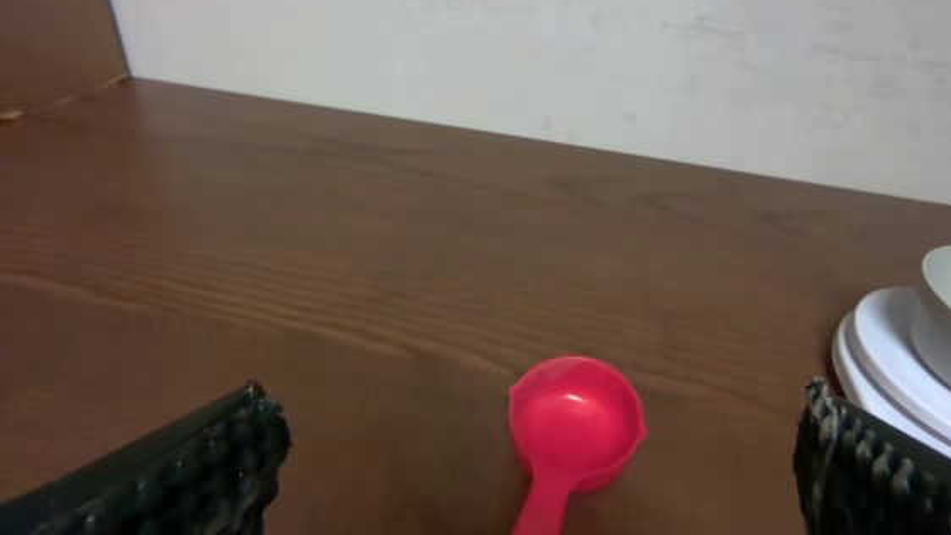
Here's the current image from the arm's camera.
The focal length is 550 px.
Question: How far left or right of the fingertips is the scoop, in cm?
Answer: Right 1.7 centimetres

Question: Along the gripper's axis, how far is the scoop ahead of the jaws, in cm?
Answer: Approximately 14.7 centimetres

